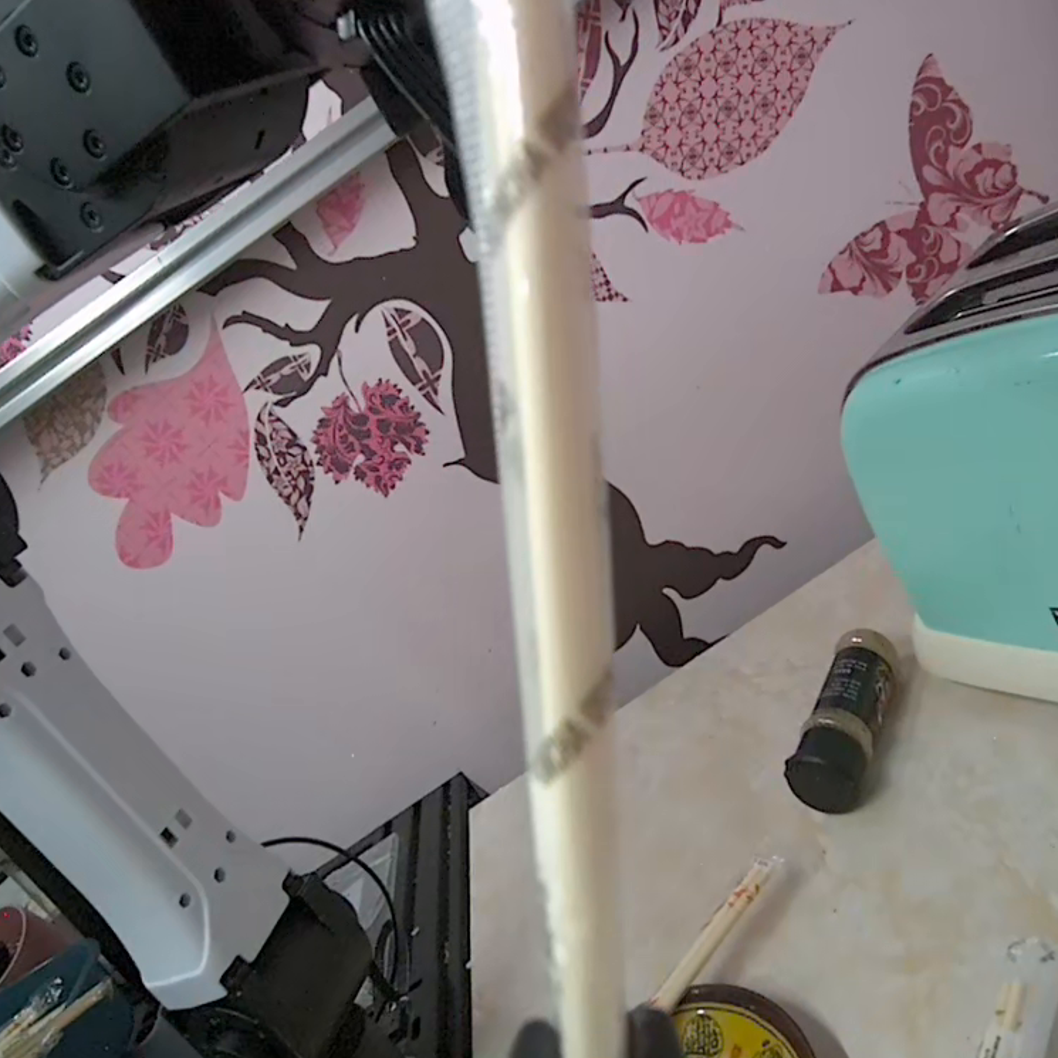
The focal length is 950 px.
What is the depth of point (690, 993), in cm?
47.1
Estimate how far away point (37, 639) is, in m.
0.40
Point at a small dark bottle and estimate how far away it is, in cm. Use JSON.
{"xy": [828, 766], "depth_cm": 51.9}
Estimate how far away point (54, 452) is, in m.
0.70
